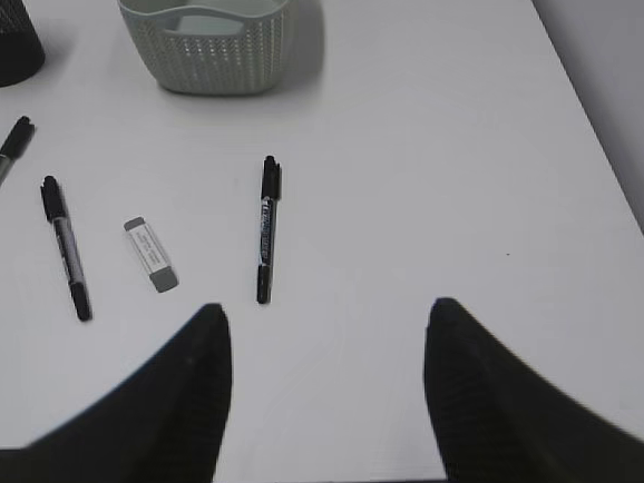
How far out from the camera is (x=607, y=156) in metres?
0.495

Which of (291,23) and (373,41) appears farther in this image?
(373,41)

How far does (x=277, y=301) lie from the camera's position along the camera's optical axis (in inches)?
15.00

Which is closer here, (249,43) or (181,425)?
(181,425)

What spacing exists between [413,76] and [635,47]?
7.60 inches

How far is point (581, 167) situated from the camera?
1.505 feet

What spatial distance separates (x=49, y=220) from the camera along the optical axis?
0.414 m

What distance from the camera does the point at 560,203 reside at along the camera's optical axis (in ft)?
1.429

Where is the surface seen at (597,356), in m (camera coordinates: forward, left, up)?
(0.359, -0.181, -0.076)

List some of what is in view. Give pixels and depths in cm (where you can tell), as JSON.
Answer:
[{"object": "pen", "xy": [266, 227], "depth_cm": 41.0}, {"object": "basket", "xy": [206, 32]}]

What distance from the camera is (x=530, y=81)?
1.722 ft

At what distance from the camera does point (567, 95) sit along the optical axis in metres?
0.514

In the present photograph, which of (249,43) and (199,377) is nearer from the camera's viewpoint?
(199,377)

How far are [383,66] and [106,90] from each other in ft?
0.865

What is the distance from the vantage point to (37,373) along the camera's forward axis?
0.351 meters

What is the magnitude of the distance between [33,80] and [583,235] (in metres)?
0.501

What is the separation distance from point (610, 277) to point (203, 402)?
0.375 meters

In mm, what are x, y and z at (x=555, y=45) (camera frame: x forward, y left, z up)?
(597, -258, 217)
